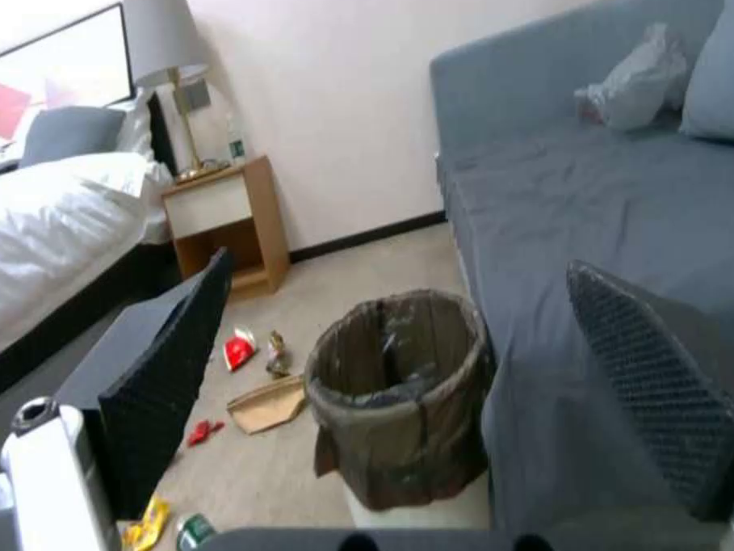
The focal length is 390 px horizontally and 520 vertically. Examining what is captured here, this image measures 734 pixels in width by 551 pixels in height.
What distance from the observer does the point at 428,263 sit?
153.0 cm

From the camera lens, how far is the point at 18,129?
179.6cm

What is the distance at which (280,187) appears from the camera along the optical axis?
1.88 meters

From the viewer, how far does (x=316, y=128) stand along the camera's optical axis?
180.0 centimetres

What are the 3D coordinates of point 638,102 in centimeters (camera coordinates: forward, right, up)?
(88.7, 62.4, 29.9)

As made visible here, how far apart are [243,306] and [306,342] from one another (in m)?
0.52

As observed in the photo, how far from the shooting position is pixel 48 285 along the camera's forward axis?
3.663 ft

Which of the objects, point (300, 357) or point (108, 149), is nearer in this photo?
point (300, 357)

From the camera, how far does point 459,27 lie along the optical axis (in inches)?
64.93

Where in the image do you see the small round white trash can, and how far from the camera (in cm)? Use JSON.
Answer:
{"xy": [404, 407], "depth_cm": 41.5}

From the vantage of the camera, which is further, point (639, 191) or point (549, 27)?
point (549, 27)

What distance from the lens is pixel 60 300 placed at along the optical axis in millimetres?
1169

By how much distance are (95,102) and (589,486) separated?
82.10 inches

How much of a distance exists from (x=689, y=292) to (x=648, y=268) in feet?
0.15

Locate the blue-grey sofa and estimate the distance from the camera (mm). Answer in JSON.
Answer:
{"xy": [597, 223], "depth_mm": 571}

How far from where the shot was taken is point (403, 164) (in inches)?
72.09

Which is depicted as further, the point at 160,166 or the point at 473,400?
the point at 160,166

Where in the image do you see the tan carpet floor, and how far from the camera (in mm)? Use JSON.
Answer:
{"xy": [362, 271], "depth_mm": 1640}

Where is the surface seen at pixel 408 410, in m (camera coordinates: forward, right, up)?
(0.415, 0.044, -0.106)

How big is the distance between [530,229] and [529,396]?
0.889 ft
